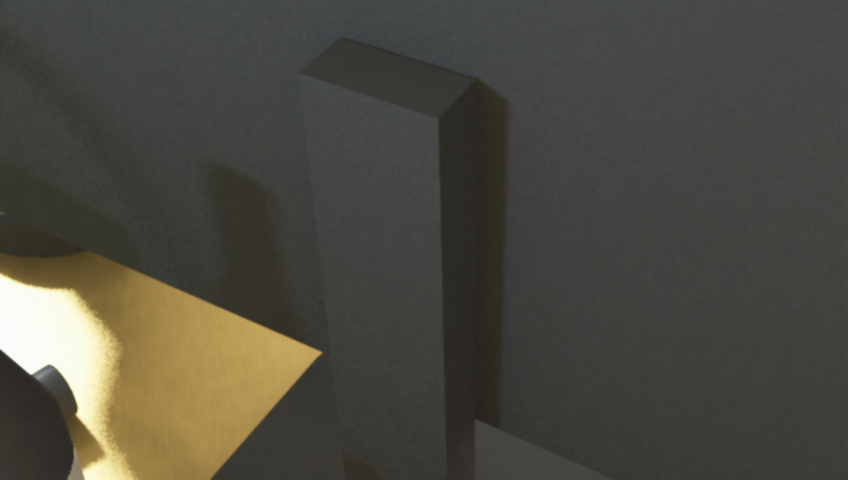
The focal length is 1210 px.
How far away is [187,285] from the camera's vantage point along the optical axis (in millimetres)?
583

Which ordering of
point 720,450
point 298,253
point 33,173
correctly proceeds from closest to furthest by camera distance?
point 720,450
point 298,253
point 33,173

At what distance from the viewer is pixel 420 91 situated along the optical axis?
0.40m

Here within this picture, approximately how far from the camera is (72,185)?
1.914 ft

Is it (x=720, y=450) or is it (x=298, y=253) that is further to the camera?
(x=298, y=253)

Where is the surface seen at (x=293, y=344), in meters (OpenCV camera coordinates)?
(-0.076, 0.061, 0.700)

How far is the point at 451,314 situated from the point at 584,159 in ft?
0.29

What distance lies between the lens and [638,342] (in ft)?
1.45

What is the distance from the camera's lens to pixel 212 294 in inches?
22.69

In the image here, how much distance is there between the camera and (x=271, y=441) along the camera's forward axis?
0.64 metres

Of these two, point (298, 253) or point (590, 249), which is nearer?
point (590, 249)

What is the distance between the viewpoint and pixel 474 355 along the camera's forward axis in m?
0.49

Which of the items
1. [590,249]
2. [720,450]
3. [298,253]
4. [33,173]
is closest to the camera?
[590,249]

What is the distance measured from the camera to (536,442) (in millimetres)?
512

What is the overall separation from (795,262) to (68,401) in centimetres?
41.3

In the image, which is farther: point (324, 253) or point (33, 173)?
point (33, 173)

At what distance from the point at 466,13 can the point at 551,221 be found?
8.2 cm

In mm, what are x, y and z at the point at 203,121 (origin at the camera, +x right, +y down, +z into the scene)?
(-91, -49, 499)

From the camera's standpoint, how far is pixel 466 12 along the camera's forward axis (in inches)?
15.40

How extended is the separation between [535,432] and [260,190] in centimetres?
15.4

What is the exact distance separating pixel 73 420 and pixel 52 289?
4.32 inches

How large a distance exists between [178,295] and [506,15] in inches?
15.95

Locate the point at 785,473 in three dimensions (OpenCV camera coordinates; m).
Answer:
(0.133, 0.086, 0.443)
